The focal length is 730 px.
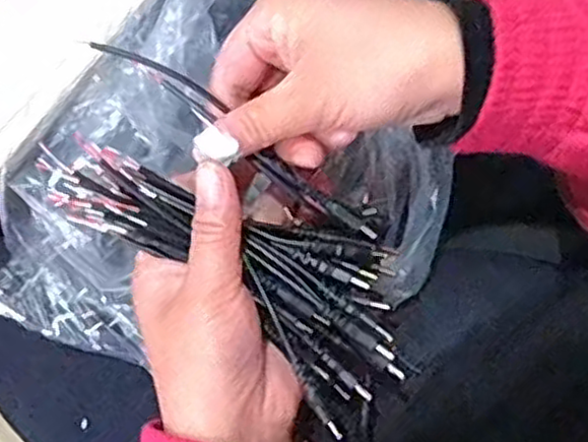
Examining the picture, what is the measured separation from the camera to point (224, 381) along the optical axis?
11.78 inches

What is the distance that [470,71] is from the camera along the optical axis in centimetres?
28.3

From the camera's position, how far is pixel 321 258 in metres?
0.329

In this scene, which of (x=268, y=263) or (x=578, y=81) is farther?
(x=268, y=263)

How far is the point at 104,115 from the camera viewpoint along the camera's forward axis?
35.6 cm

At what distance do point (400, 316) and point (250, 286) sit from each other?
0.093 meters

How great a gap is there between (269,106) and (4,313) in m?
0.236

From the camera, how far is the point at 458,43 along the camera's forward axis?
0.279m

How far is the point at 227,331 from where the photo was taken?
0.996 feet

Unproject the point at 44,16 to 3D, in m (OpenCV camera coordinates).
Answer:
(-0.146, -0.120, 0.434)

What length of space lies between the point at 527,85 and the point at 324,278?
0.120 metres

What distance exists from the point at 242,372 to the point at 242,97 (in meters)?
0.120

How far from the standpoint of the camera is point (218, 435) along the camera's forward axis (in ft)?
0.980

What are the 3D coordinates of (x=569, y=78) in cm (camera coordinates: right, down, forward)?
(10.9, -5.6, 28.5)

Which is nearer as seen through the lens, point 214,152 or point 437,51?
point 437,51

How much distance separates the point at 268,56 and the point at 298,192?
2.44 inches

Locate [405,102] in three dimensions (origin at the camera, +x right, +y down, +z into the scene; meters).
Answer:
(0.045, -0.048, 0.292)

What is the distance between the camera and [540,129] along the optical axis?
1.003 feet

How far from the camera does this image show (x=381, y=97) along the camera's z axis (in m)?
0.291

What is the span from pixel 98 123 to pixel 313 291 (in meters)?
0.133

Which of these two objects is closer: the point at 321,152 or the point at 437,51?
the point at 437,51
